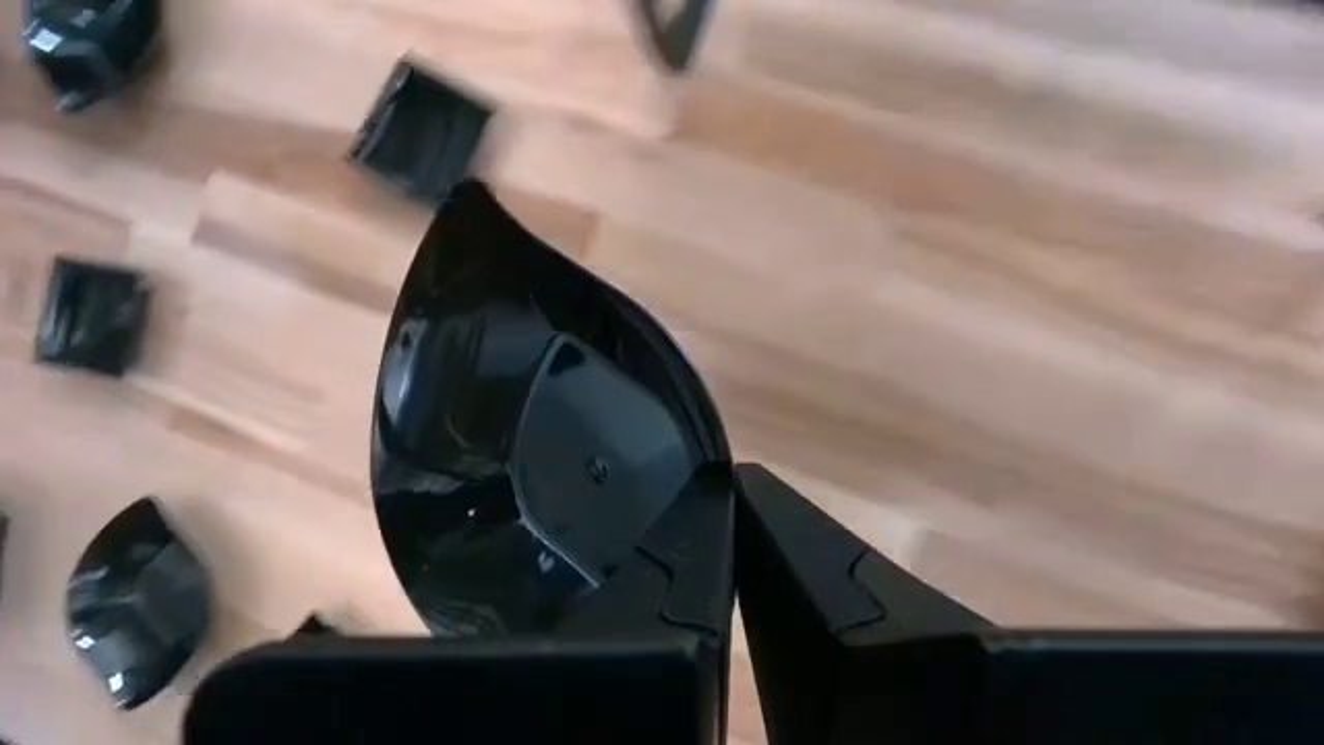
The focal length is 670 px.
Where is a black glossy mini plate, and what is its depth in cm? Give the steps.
Position in the image: (420, 133)
Edges: (392, 183), (451, 86)
Apparent size = sqrt((451 - 392)^2 + (183 - 86)^2) = 114 px
Physical size ≈ 5.8 cm
Distance = focal length * physical size / apparent size = 670 * 5.8 / 114 = 34.1 cm
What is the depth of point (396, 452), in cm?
13.9
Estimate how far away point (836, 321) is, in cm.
31.3
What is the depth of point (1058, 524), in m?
0.293
